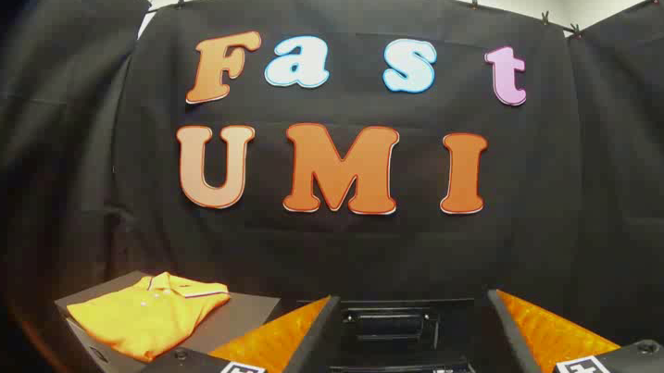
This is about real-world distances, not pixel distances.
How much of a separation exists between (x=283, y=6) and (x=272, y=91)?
46.0cm

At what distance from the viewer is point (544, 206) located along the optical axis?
38.37 inches

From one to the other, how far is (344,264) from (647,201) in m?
1.197

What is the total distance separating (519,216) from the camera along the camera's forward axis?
0.983 meters

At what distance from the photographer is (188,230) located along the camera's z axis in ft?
3.374

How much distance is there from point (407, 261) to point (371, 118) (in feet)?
1.934

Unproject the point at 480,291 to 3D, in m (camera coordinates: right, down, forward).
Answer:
(0.546, 0.485, 0.994)

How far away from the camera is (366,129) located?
99.9 centimetres

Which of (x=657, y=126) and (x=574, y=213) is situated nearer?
(x=657, y=126)

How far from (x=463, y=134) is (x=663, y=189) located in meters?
0.863

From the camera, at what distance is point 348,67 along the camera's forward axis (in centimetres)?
101.5

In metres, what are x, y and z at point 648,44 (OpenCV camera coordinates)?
(1.272, -0.704, 0.544)

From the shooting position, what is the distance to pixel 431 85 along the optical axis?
100.9 centimetres

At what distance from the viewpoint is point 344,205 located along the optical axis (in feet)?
3.282

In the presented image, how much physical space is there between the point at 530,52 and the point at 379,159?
93.0 cm

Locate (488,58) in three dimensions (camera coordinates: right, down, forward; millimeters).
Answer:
(618, -617, 1005)

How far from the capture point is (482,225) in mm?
990

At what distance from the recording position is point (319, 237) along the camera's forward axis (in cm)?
100.6

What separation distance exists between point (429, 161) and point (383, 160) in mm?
162
